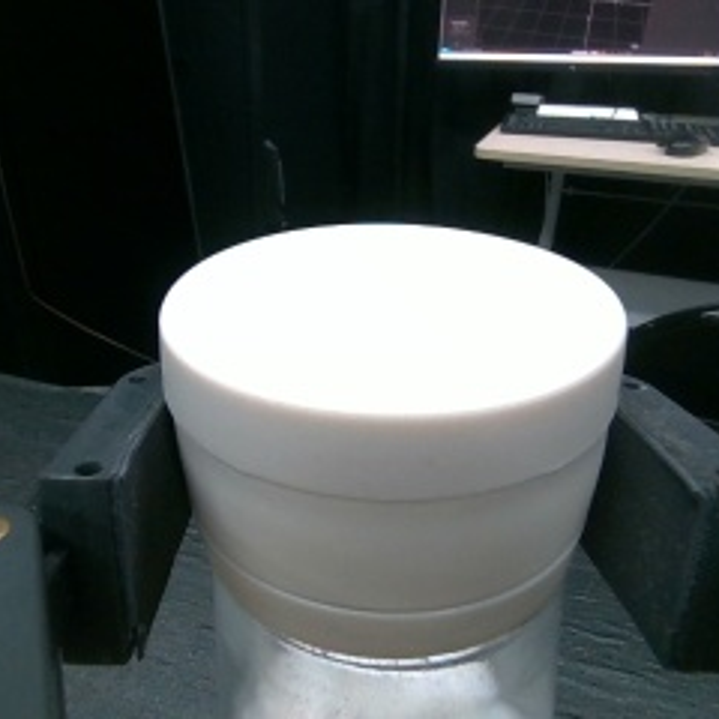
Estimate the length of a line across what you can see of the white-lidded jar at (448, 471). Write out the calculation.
Physical span ≈ 4.8 cm
Opposite edges: (187, 471), (597, 471)
Span in the image = 597 - 187 = 410 px
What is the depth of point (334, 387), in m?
0.065
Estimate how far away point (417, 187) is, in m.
2.105
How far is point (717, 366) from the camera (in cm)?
63.0
